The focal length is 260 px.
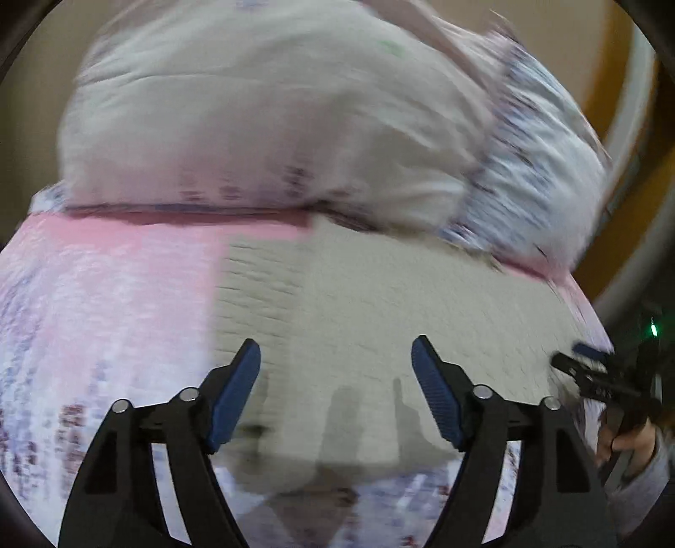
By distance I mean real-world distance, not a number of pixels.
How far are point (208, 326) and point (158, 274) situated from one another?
0.217 feet

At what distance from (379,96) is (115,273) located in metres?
0.26

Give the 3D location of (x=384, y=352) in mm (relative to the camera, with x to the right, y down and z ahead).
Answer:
(35, 56, 179)

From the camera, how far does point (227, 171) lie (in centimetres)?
19.5

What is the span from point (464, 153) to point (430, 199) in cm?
7.4

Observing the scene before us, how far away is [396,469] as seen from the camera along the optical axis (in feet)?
0.39

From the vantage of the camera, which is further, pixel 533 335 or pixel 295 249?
pixel 533 335

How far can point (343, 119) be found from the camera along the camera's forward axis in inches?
7.27

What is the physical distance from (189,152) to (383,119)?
163 millimetres

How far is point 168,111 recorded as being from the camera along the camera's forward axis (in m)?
0.14

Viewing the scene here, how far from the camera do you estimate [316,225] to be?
26.1 cm

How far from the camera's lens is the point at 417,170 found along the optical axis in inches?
9.32

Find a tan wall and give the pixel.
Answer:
(38, 84)

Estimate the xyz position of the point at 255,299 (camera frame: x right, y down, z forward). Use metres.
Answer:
(-0.057, 0.018, 0.178)

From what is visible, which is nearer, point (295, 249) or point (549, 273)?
point (295, 249)

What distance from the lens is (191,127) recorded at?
157mm

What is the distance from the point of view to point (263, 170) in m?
0.20
